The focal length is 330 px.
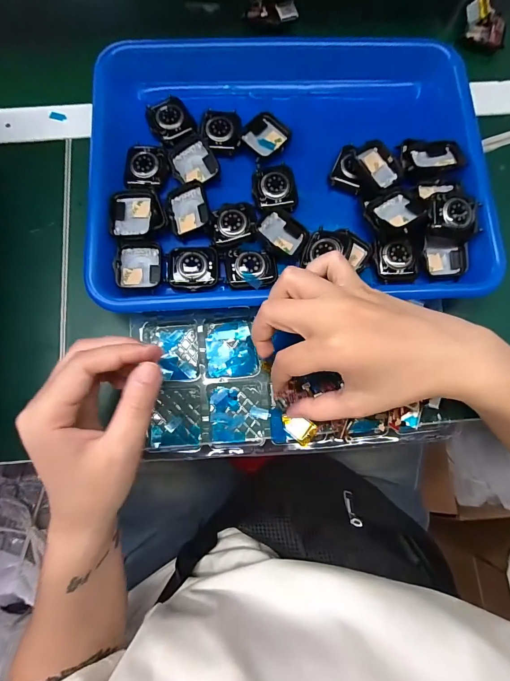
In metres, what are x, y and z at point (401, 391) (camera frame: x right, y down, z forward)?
(0.090, 0.031, 0.200)

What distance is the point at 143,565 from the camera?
415mm

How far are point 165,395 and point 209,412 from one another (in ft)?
0.127

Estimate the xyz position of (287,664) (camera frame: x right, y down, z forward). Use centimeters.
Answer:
(2.0, 20.0, 20.2)

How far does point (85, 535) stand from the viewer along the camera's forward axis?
19.9 centimetres

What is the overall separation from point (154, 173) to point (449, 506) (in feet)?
2.567

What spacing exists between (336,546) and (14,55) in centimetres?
204.4

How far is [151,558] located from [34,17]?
198.3cm

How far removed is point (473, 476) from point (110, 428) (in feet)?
2.505

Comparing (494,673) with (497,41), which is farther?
(497,41)

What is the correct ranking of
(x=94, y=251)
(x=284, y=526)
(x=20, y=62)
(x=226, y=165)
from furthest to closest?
(x=20, y=62)
(x=284, y=526)
(x=226, y=165)
(x=94, y=251)

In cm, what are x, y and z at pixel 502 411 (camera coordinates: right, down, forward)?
(15.8, 4.5, 20.9)

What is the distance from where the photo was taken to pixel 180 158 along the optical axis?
0.289 meters

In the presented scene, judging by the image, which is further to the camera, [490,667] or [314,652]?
[314,652]

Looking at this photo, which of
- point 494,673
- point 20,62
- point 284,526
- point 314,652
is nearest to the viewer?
point 494,673

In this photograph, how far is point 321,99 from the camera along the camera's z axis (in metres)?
0.318

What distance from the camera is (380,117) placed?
309mm

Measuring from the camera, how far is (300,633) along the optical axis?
0.224 metres

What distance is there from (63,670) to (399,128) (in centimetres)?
52.4

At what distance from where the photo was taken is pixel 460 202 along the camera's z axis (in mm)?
262

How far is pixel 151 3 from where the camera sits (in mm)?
1705

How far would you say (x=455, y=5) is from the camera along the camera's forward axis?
154.0cm

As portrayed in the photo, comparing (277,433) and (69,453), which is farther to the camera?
(277,433)
